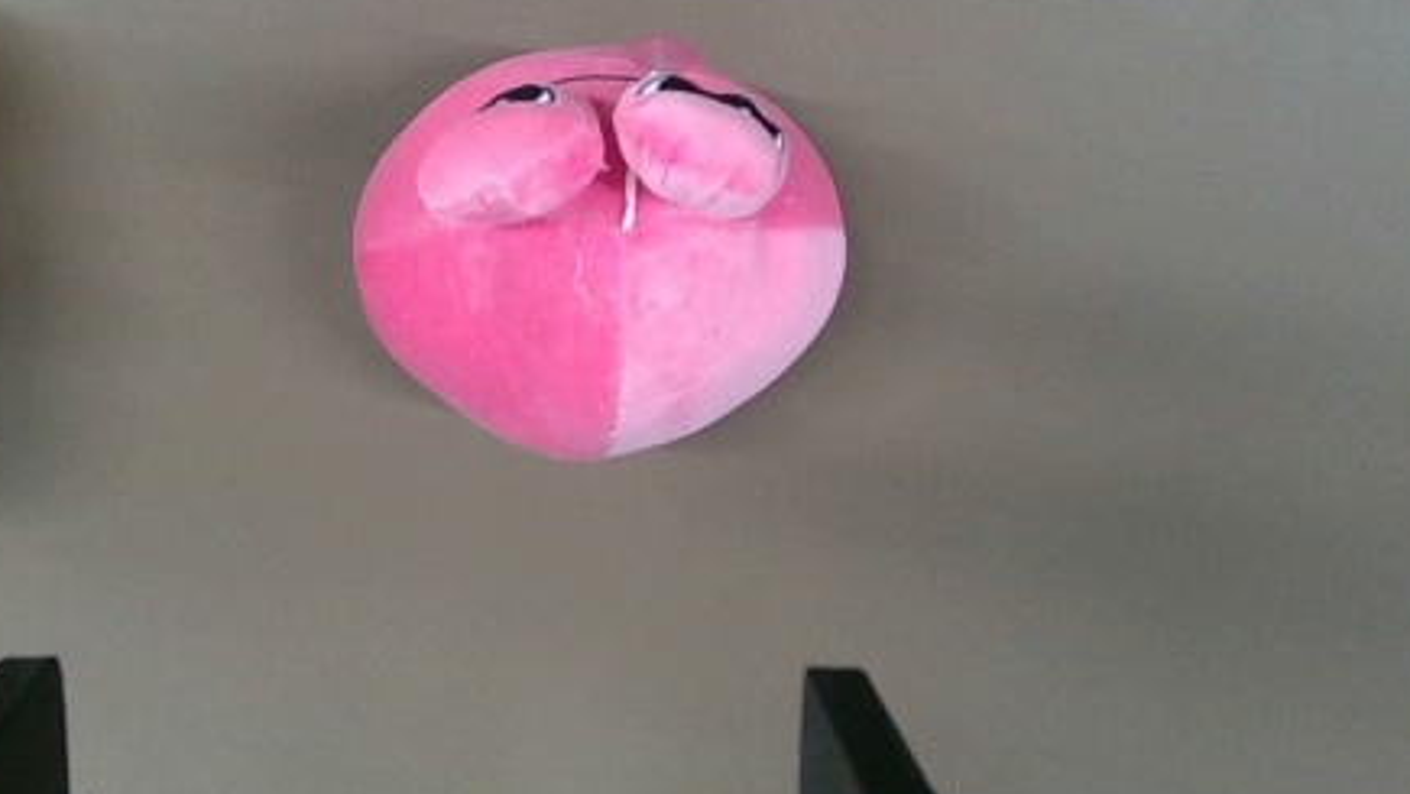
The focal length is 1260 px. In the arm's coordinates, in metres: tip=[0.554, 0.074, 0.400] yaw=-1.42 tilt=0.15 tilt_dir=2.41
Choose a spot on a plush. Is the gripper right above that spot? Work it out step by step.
Plush: at (598, 234)
Spot straight below the gripper: (578, 257)
Gap right in the picture ~ 0.006 m
Gap up in the picture ~ 0.008 m
Picture right, in the arm's axes = (cos(yaw), sin(yaw)) = (cos(-1.42), sin(-1.42)) = (0.150, -0.989)
Picture up, in the arm's axes = (-sin(yaw), cos(yaw)) = (0.989, 0.150)
Move = gap right * picture right + gap up * picture up = 0.006 * (0.150, -0.989) + 0.008 * (0.989, 0.150) = (0.009, -0.005) m
Target = tip + move = (0.554, 0.074) + (0.009, -0.005) = (0.563, 0.069) m
Distance to move = sqrt(0.009**2 + (-0.005)**2) = 0.010 m
Lined up (within 0.02 m)? 0.010 < 0.02, so yes
